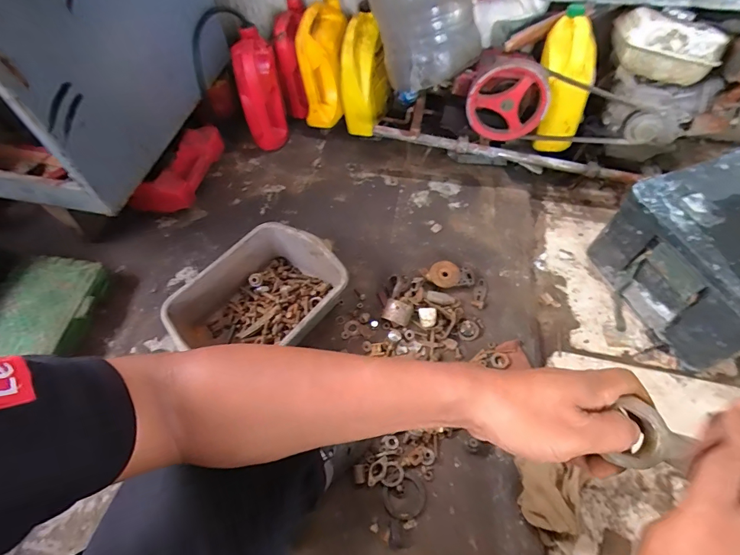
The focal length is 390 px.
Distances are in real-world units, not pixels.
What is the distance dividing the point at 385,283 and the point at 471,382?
655mm

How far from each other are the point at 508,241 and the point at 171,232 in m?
0.85

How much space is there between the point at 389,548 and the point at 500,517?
195 mm

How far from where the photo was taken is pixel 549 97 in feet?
2.90

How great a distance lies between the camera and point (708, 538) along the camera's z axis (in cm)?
22.5

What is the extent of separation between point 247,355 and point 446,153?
1.02m

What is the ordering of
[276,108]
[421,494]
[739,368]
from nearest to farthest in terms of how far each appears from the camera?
[421,494]
[739,368]
[276,108]

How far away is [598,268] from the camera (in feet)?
3.10

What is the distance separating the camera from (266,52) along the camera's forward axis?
0.94m

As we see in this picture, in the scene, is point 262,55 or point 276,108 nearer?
point 262,55

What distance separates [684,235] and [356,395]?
0.77 metres

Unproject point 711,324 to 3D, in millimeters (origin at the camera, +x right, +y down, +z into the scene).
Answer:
(634, 87, 731)

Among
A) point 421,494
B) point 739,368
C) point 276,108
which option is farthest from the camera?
point 276,108

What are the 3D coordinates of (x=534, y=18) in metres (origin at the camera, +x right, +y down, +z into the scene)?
(0.386, -0.609, 0.923)

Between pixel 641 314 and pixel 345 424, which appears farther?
pixel 641 314

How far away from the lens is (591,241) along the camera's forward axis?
987 millimetres

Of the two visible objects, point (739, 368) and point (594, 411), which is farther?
point (739, 368)

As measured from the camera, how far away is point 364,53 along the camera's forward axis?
3.279ft

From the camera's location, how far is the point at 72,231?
0.93 metres

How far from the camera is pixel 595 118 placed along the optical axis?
947mm

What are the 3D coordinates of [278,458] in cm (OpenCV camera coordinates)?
(-6.8, 13.4, 29.2)

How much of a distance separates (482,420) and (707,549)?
136 millimetres

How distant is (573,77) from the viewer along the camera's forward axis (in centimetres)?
83.6
